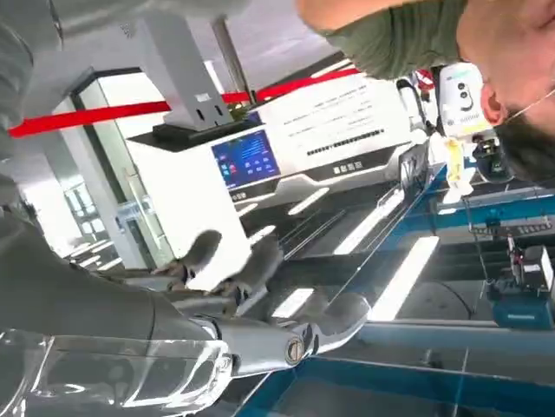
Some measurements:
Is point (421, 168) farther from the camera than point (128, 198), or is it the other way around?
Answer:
Point (421, 168).
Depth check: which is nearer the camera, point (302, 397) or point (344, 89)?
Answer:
Point (302, 397).
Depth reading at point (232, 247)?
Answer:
4.20 m.
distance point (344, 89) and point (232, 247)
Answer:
4.92 m.
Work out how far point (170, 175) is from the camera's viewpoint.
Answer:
3.62 m.
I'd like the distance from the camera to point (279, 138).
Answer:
9.18 m.
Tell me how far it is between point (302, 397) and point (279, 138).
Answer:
7.34 m.
